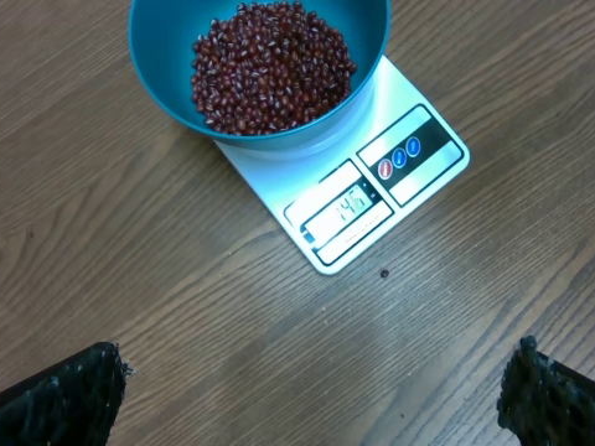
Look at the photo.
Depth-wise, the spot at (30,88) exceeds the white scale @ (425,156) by 2.9 in.
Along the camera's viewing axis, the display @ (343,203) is 12.1 in out.
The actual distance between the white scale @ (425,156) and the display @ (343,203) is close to 2.9 in.
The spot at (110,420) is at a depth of 3.7 in.
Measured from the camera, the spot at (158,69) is 10.9 in away.
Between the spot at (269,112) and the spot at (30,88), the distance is 9.9 in.
